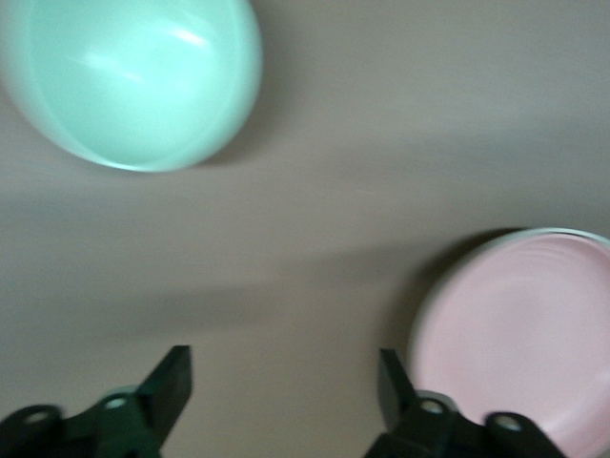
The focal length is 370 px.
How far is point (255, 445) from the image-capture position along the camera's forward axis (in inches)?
12.64

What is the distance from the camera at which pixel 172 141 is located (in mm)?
247

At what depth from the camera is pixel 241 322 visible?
0.977ft

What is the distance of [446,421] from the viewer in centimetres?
10.3

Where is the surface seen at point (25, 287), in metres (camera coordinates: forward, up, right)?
(0.285, -0.043, -0.221)

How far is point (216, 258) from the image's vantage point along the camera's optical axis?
28.6 centimetres

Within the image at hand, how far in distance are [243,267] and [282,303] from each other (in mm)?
43

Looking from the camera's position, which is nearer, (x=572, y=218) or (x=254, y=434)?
(x=572, y=218)

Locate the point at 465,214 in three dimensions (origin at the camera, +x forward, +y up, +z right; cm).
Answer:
(28.6, 1.5, 12.3)

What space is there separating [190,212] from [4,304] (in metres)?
0.166

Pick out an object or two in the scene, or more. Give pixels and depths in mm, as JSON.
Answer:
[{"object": "pink plate", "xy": [520, 333], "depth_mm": 289}]

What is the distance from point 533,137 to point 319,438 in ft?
0.990

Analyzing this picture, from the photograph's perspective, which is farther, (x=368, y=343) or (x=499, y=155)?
(x=368, y=343)

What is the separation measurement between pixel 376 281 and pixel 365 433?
5.51 inches

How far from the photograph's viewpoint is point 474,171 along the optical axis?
280mm

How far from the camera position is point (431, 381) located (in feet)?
0.938

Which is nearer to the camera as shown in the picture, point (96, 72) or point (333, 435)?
point (96, 72)

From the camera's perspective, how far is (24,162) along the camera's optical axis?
0.267m
